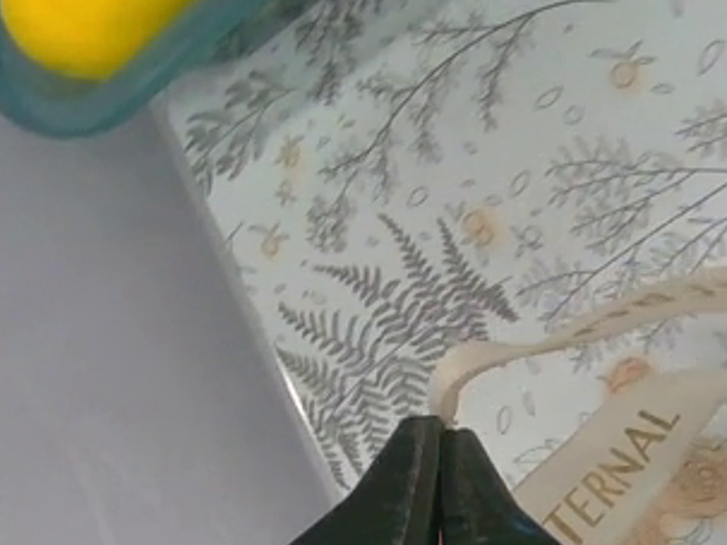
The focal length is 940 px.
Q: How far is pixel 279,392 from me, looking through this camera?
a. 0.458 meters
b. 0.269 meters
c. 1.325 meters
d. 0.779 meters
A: a. 0.458 meters
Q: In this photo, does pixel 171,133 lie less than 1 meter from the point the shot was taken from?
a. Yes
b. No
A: a. Yes
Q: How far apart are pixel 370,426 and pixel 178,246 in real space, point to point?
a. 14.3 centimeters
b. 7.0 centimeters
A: a. 14.3 centimeters
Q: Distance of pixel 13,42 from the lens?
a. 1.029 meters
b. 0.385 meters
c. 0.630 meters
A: b. 0.385 meters
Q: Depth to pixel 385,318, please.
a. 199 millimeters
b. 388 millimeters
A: b. 388 millimeters
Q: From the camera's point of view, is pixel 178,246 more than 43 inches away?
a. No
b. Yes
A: a. No
